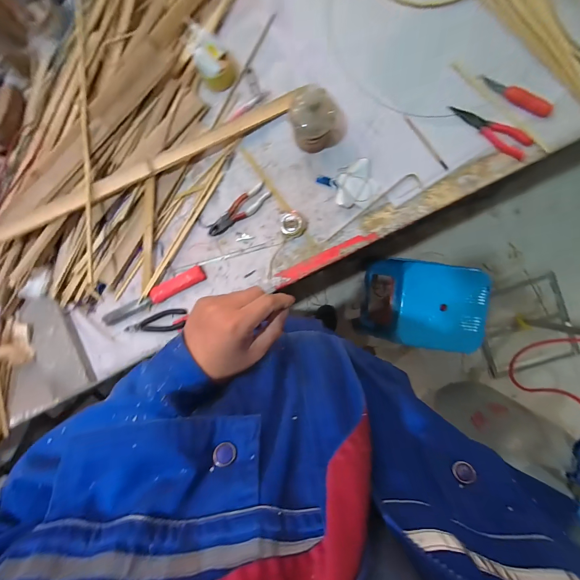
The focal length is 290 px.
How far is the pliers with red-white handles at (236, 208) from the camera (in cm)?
68.3
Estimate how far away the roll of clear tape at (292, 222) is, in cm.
66.5
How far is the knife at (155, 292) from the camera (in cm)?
69.7
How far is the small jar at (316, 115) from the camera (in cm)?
61.3
